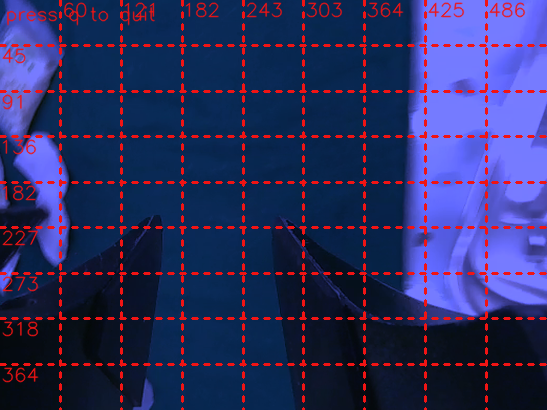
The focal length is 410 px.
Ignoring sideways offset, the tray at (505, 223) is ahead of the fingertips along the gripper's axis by 3.3 cm.
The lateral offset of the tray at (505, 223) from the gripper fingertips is 14.6 cm to the right.
